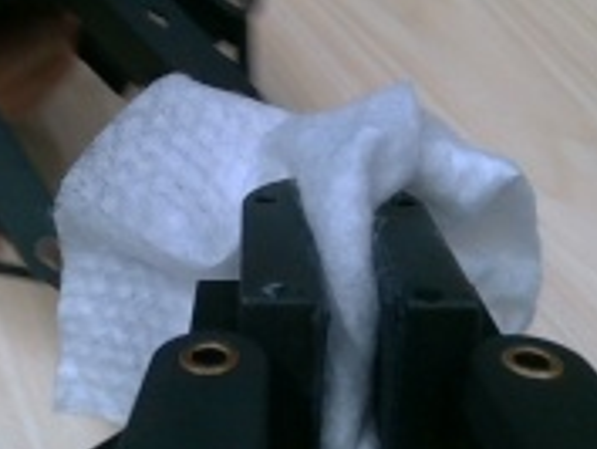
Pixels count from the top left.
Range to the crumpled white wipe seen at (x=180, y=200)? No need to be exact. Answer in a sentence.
From the viewpoint of this photo, the crumpled white wipe seen at (x=180, y=200) is 10 cm away.
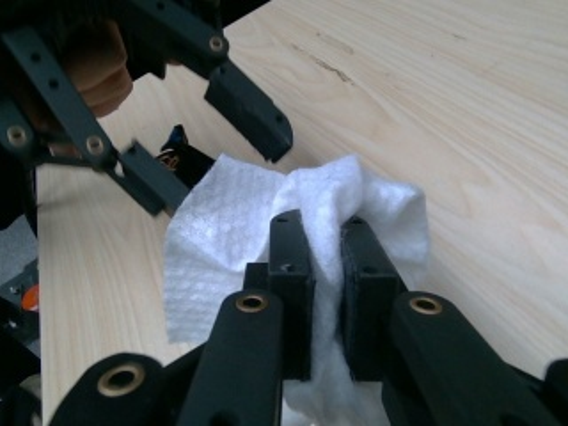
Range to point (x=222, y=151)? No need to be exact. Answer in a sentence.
From the viewpoint of this photo, point (x=222, y=151) is 28 cm away.
